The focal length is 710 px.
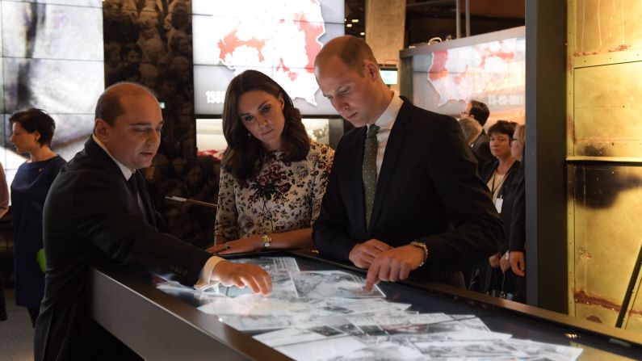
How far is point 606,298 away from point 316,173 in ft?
6.40

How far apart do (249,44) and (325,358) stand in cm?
674

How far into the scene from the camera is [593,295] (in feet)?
13.0

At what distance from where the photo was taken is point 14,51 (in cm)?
682

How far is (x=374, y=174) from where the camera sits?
2.39m

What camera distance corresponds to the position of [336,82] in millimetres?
2309

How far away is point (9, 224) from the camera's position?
23.7 feet

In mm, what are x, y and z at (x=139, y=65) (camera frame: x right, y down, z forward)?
(-1848, -1175, 7219)

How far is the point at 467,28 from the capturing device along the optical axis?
27.7ft

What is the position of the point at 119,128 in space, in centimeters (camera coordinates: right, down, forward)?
(-64, -17, 225)

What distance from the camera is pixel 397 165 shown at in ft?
7.54

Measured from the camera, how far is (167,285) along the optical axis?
6.70 feet

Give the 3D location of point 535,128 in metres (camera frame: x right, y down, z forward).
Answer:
(1.19, -0.29, 3.92)

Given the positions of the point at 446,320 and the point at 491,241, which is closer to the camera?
the point at 446,320

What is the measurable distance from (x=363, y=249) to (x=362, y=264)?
0.15 ft

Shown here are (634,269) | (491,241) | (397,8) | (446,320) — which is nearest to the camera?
(446,320)

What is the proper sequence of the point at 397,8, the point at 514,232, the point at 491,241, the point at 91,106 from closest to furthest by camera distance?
the point at 491,241
the point at 514,232
the point at 91,106
the point at 397,8

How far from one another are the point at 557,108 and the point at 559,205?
0.54 meters

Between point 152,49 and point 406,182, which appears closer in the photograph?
point 406,182

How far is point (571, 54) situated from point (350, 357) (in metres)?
3.13

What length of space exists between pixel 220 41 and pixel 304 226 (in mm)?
5036

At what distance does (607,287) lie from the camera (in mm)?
3896

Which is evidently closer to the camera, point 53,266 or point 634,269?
point 53,266
